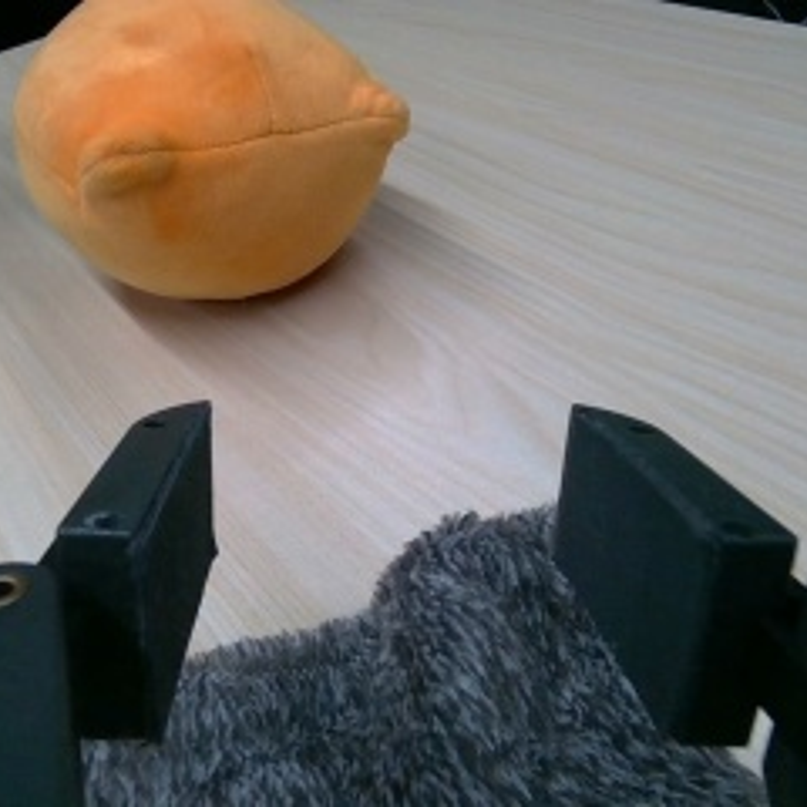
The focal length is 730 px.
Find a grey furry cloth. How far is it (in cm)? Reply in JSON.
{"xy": [452, 697], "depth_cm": 12.6}
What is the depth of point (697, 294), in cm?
25.6
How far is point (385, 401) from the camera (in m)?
0.237
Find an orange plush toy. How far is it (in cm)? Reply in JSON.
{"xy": [210, 126], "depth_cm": 22.0}
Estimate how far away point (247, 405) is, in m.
0.245
